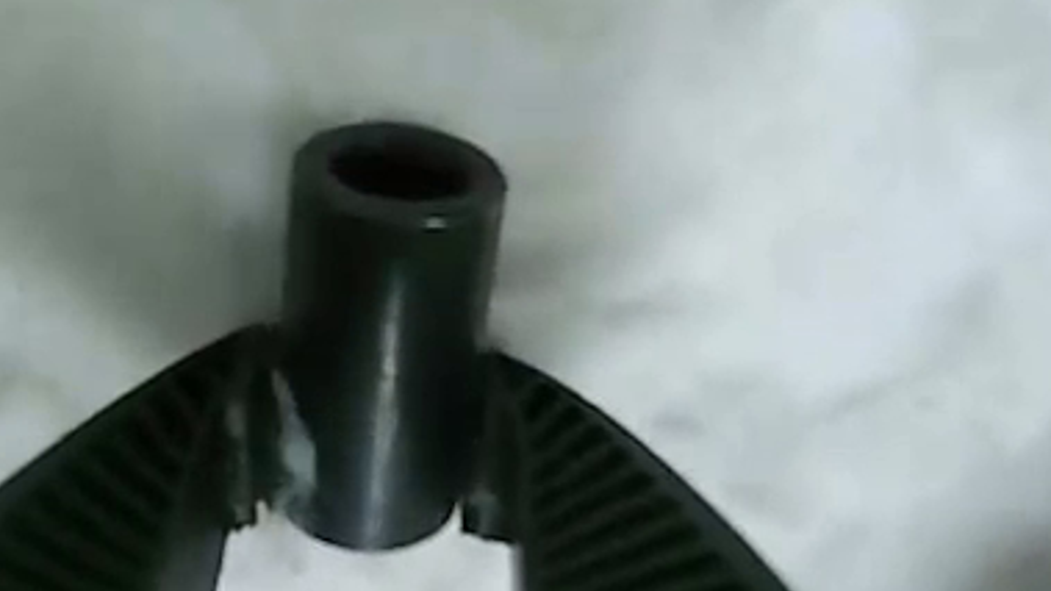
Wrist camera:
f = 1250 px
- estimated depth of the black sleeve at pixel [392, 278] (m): 0.097
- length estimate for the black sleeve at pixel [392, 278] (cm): 3.8
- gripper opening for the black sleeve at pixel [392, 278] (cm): 1.7
